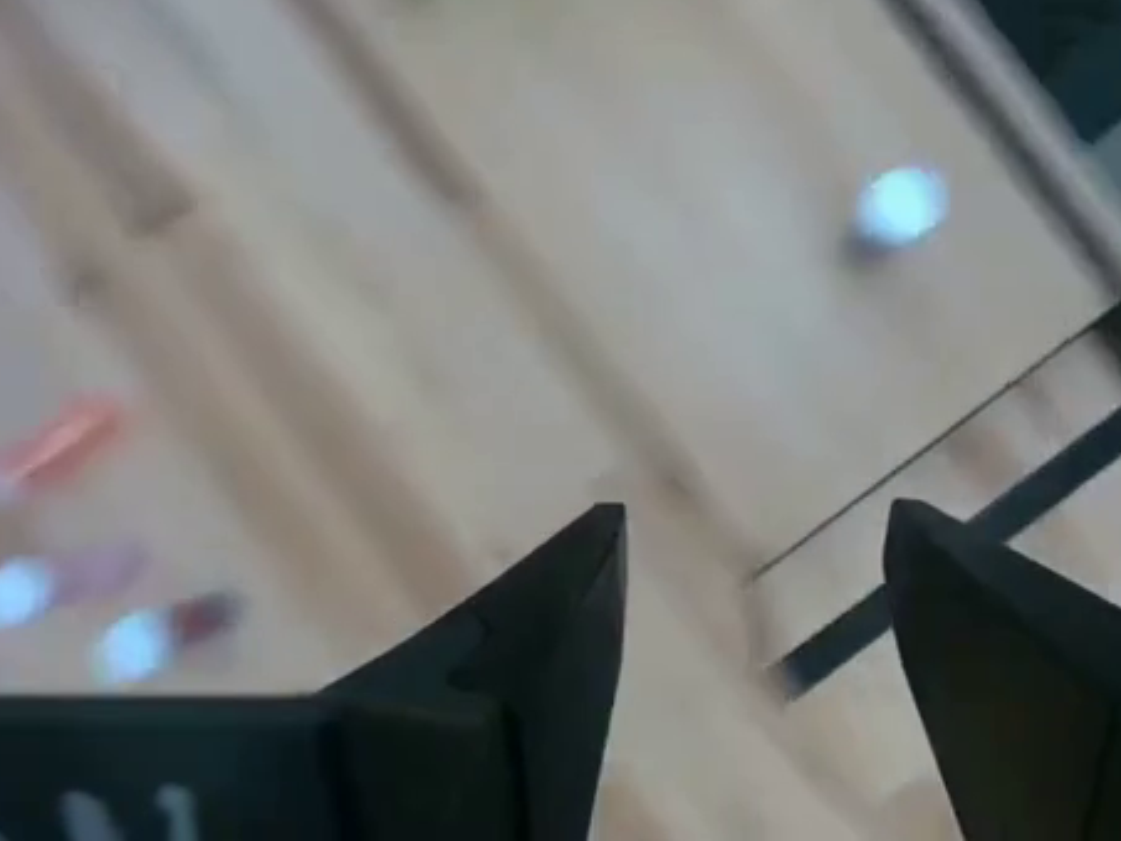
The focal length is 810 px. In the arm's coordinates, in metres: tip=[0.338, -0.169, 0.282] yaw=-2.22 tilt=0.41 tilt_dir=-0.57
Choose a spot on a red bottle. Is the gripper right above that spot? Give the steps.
Red bottle: pixel (60, 443)
Where the gripper would land: (725, 470)
Error right in the picture ≈ -0.336 m
Error up in the picture ≈ 0.009 m
Picture right, in the arm's axes = (cos(yaw), sin(yaw)) = (cos(-2.22), sin(-2.22)) = (-0.605, -0.797)
Picture up, in the arm's axes = (-sin(yaw), cos(yaw)) = (0.797, -0.605)
Move = error right × picture right + error up × picture up = -0.336 × (-0.605, -0.797) + 0.009 × (0.797, -0.605) = (0.210, 0.262) m
New position = tip + move = (0.338, -0.169) + (0.210, 0.262) = (0.548, 0.093) m
Distance to move = √(0.210² + 0.262²) = 0.336 m
Lined up (within 0.02 m)? 0.336 ≥ 0.02, so no
